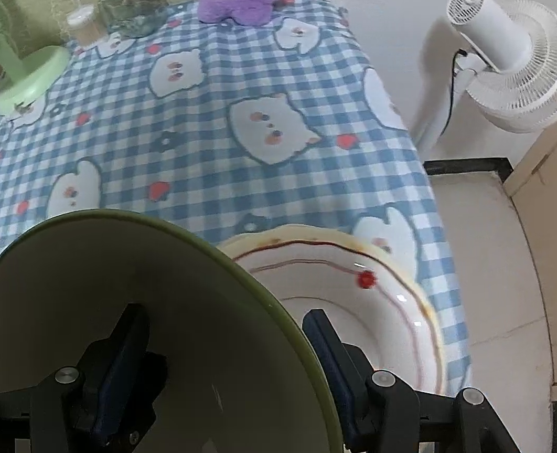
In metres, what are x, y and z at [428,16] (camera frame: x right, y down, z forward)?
(0.345, -0.445, 0.537)

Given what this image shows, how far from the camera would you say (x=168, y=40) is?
410 millimetres

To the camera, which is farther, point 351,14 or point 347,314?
point 351,14

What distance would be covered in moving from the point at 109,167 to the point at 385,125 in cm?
30.1

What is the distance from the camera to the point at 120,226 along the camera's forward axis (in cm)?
8.2

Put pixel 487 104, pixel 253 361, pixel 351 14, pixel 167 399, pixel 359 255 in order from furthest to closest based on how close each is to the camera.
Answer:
pixel 351 14
pixel 487 104
pixel 359 255
pixel 167 399
pixel 253 361

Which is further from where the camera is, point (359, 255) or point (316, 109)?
point (316, 109)

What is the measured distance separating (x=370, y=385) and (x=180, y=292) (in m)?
0.064

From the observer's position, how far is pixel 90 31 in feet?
1.312

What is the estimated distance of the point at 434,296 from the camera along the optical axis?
246 millimetres

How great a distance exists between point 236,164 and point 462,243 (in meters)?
1.039

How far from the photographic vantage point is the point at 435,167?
1.111 meters

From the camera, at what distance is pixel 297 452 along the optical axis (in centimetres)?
7.9

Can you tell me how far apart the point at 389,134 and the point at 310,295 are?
0.646 feet

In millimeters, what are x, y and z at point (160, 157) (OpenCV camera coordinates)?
(-121, -72, 314)

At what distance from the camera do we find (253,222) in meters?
0.278

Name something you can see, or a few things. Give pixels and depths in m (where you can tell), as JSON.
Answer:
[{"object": "white floor fan", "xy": [517, 44]}, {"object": "matching bowl", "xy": [103, 270], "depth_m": 0.097}]

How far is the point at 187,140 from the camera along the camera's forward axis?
1.054 feet
